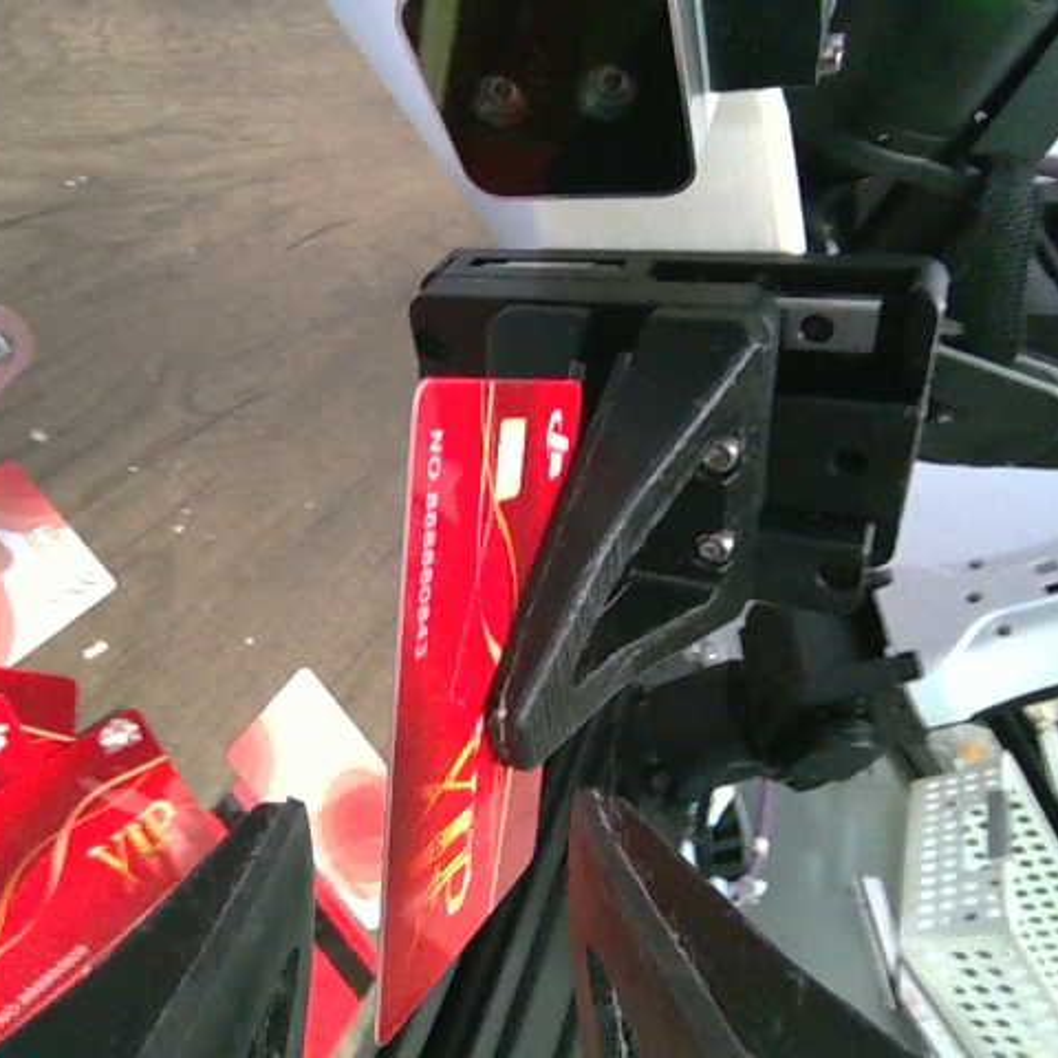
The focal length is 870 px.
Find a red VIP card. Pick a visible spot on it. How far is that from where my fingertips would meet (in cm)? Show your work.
Where the fingertips would meet: pixel (442, 851), depth ≈ 9.5 cm
Red VIP card: pixel (494, 441), depth ≈ 11.4 cm
Forward = object depth − fingertip depth = 11.4 − 9.5 = 1.9 cm
Right of the fingertips ≈ 0.7 cm
Down from the fingertips ≈ -4.7 cm
Total distance = √(forward² + right² + down²) = √(1.9² + 0.7² + (-4.7)²) = 5.1 cm
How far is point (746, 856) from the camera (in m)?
0.508
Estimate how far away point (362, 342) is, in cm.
46.4
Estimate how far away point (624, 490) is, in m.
0.135
